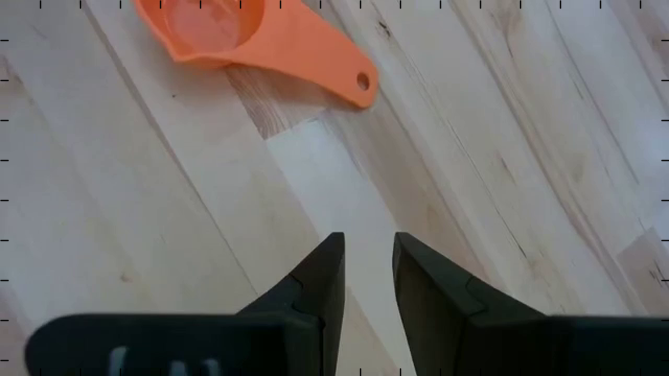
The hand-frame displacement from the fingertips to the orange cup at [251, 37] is 5.4 cm left, 6.8 cm up and 8.3 cm forward.
